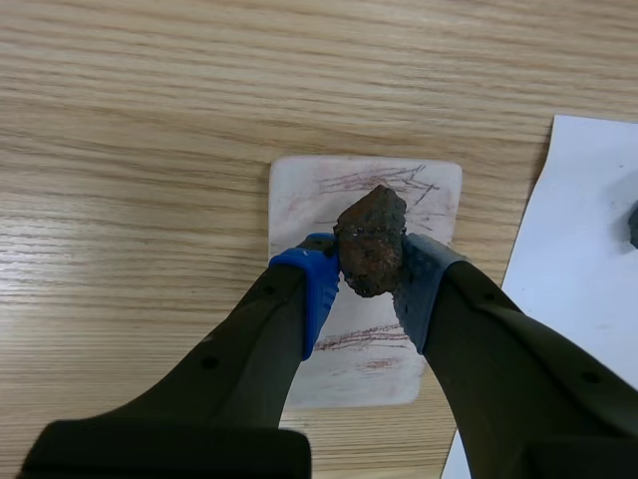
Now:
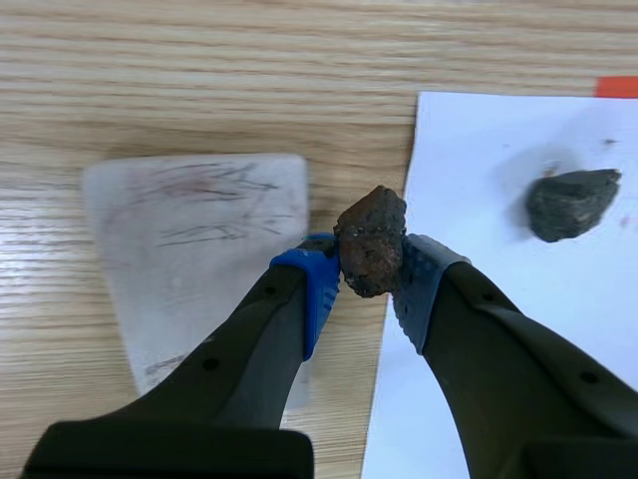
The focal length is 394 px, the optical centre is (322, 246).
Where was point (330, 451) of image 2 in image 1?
[416, 454]
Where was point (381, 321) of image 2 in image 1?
hidden
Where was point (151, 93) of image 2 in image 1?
[336, 100]
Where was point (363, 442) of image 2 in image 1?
[448, 446]
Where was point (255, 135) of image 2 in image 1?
[414, 143]
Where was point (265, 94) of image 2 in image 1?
[430, 108]
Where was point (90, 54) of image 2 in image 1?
[294, 64]
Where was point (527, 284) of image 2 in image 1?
[619, 296]
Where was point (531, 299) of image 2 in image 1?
[621, 311]
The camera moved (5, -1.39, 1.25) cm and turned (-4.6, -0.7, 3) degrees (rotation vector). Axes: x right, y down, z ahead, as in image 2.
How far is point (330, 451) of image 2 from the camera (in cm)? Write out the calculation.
In image 1: (416, 454)
Lens distortion: small
Corrected for the turn = (416, 454) rotated by (4.6, 0.7, -3) degrees = (427, 411)
Disparity in x = 427 - 330 = 97 px
Pixels from centre = 427 - 322 = 105 px
Depth = (focal length * move right - pixels from centre * move ahead) / disparity = (394 * 5 - 105 * 1.25) / 97 = (1970 - 131.25) / 97 = 1838.75 / 97 = 19.0 cm
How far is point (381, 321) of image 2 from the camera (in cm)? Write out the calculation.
In image 1: hidden, so can't triangulate
Estimated depth: about 15.4 cm
